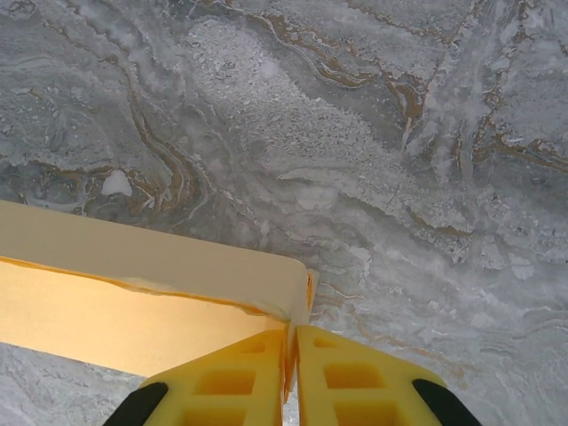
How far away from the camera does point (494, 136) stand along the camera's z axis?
21.0cm

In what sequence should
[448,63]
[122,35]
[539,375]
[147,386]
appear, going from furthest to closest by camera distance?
[122,35], [448,63], [539,375], [147,386]

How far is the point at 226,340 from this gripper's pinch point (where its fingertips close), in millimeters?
25

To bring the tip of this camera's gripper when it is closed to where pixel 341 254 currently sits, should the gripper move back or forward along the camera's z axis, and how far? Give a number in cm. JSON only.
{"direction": "forward", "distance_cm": 11.7}

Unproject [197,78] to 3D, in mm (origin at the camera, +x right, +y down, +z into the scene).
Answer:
(-60, -92, 236)

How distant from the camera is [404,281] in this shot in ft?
0.672

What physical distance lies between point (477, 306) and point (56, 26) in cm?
34.4

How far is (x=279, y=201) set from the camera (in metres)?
0.219

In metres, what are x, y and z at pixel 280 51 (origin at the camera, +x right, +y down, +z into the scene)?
(-0.004, -0.109, 0.232)

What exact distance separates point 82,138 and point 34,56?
0.077m

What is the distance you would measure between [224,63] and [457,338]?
22.7cm

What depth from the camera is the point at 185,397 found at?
60 millimetres

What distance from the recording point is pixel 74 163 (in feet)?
0.777

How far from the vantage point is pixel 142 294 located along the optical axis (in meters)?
0.106

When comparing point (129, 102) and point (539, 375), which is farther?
point (129, 102)

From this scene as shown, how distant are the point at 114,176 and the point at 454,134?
0.222 m

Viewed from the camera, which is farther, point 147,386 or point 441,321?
point 441,321

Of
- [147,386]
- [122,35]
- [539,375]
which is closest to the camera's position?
[147,386]

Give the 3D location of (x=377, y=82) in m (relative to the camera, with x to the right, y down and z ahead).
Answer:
(0.059, -0.084, 0.222)

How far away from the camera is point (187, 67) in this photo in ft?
0.780

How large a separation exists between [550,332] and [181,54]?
287mm

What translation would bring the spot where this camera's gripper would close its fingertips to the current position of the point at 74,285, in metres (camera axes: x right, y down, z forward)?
(-0.069, -0.012, 0.017)

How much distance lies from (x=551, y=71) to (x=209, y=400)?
26.3 cm

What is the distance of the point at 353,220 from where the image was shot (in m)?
0.212

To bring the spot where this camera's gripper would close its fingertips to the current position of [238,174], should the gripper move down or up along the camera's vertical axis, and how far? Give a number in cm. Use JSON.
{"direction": "up", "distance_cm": 6.1}

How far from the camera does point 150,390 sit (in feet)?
0.205

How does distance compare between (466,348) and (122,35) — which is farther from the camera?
(122,35)
